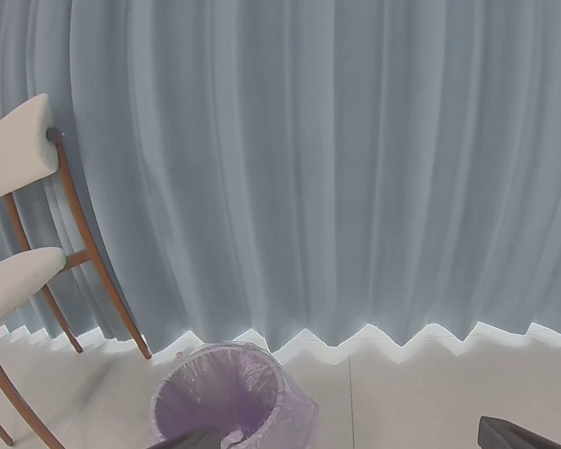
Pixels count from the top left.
Estimate the camera's range to pixel [314, 223].

25 inches

Looking at this photo, what's the depth of pixel [331, 357]?

28 inches

what is distance of pixel [348, 342] to the camera

29 inches

Less than 13 inches from the camera: is that where pixel [541, 298] is? True or false?

false

Which one is closer to the lens, pixel [469, 110] or pixel [331, 291], in this image?

pixel [469, 110]

